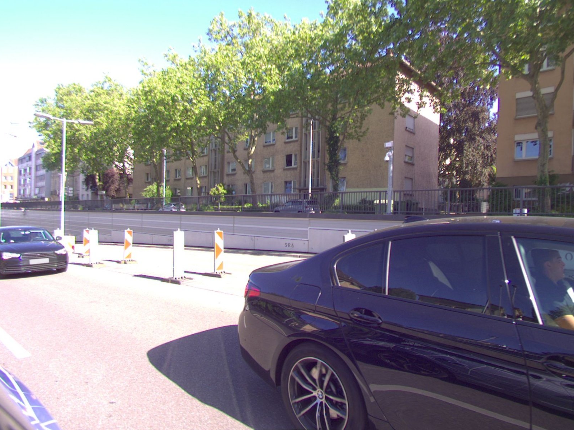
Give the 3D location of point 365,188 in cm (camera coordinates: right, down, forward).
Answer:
(687, -228, 3111)

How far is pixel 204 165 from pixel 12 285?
4036 cm

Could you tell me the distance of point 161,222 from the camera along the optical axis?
27.7 metres

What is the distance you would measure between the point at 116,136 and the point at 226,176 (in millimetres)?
13062

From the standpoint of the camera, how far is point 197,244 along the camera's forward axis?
24.2 metres

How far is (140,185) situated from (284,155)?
34.0 m

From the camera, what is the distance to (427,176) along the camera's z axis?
34.4 meters

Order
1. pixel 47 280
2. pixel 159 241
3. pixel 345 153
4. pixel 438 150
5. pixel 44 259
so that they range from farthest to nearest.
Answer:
pixel 438 150, pixel 345 153, pixel 159 241, pixel 44 259, pixel 47 280

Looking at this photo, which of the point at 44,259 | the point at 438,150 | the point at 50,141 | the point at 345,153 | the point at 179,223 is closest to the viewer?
the point at 44,259

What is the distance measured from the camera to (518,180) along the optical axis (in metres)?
23.0

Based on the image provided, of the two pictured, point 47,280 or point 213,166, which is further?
point 213,166

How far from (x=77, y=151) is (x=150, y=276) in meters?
49.2

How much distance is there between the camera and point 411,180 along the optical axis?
1265 inches

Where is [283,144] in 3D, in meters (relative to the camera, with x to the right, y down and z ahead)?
(-0.28, -7.31, 38.27)

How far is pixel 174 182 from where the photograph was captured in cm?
5393

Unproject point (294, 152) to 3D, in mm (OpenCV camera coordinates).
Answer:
(803, -6346, 37165)

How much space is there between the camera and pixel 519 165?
23.0 meters

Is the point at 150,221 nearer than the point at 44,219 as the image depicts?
Yes

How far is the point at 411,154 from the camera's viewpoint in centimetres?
3210

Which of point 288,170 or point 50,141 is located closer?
point 288,170

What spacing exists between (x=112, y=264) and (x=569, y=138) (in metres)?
25.7

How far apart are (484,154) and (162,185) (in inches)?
1782

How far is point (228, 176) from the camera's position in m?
44.7
